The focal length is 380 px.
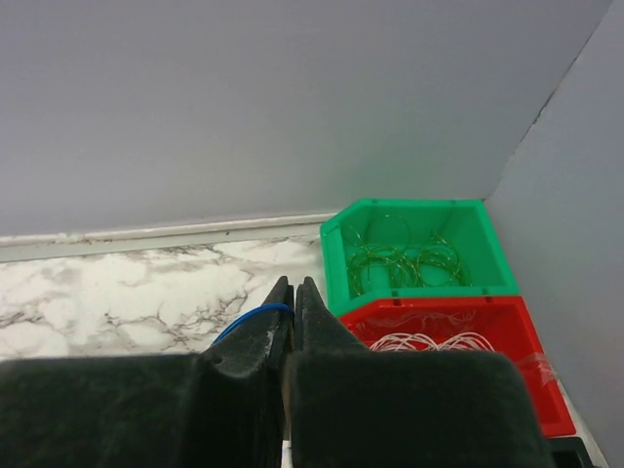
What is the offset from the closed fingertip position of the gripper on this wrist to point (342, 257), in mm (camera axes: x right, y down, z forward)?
(36, 3, 267)

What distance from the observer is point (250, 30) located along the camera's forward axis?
0.311 metres

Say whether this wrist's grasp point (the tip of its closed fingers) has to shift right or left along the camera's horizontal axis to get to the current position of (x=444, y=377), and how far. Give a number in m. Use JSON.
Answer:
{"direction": "right", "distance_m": 0.017}

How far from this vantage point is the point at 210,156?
409 millimetres

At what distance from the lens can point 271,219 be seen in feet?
1.622

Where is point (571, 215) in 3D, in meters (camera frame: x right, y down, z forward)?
(0.282, -0.023, 0.415)

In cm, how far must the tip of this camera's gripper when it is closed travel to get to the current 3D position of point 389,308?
21.8

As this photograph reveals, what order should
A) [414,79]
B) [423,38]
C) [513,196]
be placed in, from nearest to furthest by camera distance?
[423,38] → [414,79] → [513,196]

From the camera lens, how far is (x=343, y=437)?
0.029 metres

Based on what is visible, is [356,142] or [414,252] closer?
[356,142]

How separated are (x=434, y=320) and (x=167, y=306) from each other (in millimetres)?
280

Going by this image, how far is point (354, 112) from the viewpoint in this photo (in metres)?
0.396

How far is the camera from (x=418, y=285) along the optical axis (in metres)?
0.450

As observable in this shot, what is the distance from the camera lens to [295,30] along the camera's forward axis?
1.043 feet

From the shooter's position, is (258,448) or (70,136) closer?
(258,448)

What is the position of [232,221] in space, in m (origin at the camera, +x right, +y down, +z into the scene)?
(-0.105, -0.019, 0.490)

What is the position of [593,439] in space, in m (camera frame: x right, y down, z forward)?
(0.289, 0.210, 0.392)

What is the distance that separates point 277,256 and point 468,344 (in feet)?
0.771

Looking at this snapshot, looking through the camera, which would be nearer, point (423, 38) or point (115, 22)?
point (115, 22)

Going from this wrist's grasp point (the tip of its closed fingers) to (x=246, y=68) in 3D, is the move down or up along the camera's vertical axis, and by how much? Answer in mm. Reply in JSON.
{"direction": "up", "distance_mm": 168}

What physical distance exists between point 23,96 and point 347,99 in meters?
0.287

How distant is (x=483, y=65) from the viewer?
377 mm

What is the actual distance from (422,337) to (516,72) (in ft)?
0.956

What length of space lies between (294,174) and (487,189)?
28.2 centimetres

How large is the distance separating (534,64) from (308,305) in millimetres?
410

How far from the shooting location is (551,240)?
0.445 metres

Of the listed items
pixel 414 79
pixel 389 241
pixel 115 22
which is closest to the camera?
pixel 115 22
